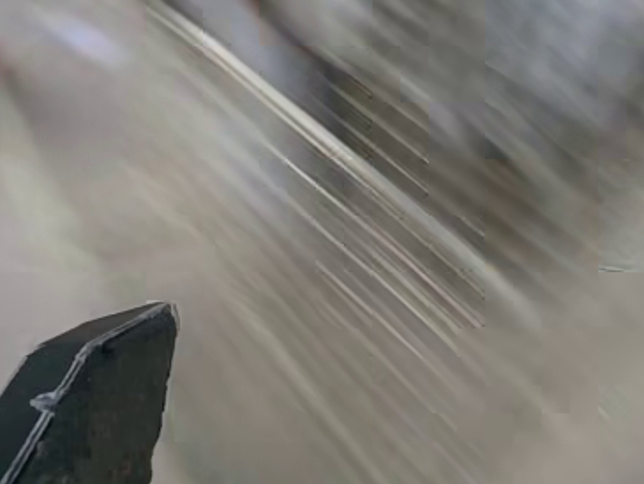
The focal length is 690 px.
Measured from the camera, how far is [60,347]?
3.07 inches

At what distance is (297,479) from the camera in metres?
0.248

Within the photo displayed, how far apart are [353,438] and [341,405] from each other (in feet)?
0.052

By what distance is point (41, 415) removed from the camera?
67 mm

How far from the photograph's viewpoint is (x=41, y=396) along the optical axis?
2.74 inches

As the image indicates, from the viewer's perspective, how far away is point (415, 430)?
262mm

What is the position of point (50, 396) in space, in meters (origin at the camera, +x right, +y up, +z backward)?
(-0.027, -0.015, -0.069)

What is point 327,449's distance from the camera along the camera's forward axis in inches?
10.12

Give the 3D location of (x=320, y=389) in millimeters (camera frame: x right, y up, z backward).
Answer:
(-1, -59, -278)

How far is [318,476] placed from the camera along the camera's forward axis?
0.249m

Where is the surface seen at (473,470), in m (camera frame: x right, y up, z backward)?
(0.055, -0.084, -0.249)

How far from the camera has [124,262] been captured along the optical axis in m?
0.335

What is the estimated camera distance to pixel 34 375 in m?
0.073
